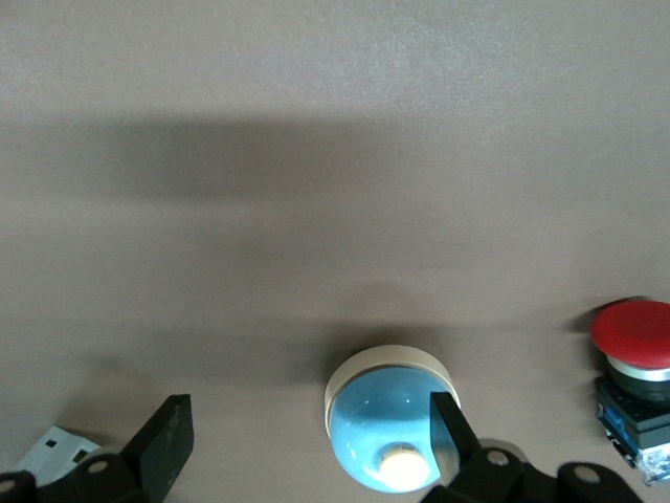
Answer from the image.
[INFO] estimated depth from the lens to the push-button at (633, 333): 156 mm
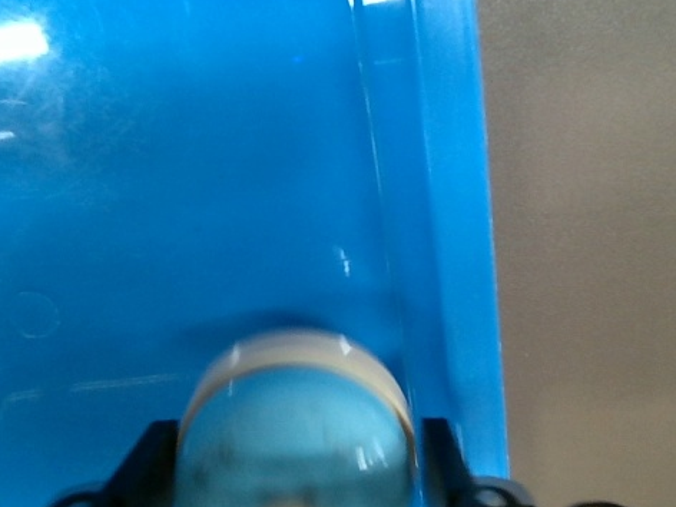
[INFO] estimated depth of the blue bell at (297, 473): 125 mm
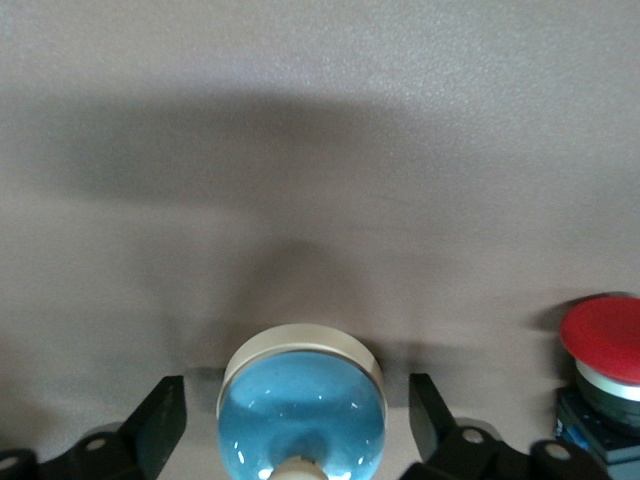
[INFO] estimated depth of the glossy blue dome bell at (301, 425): 114 mm
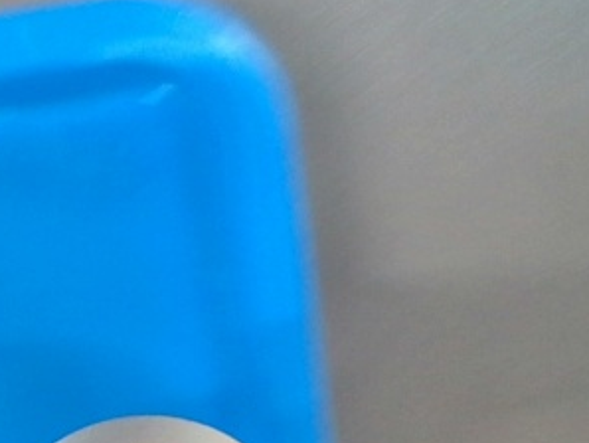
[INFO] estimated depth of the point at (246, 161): 192 mm
